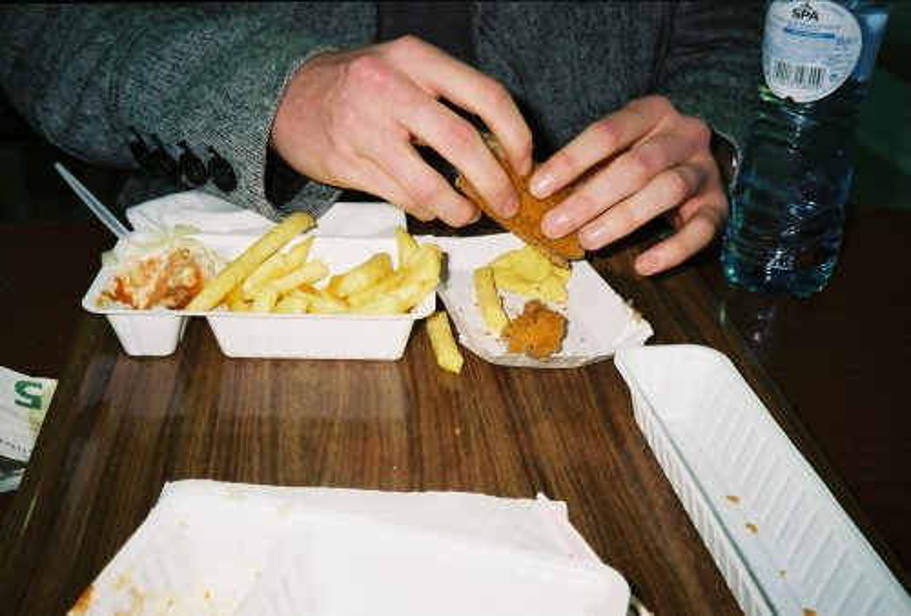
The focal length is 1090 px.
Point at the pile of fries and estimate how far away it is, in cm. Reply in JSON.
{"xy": [314, 281], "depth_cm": 59.7}
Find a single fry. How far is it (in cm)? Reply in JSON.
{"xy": [250, 259], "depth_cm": 58.6}
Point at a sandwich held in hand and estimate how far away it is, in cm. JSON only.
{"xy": [527, 212], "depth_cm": 62.0}
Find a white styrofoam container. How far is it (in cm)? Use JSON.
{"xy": [272, 325], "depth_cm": 57.0}
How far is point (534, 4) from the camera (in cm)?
81.2
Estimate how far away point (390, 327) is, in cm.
57.2
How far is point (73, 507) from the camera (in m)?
0.49
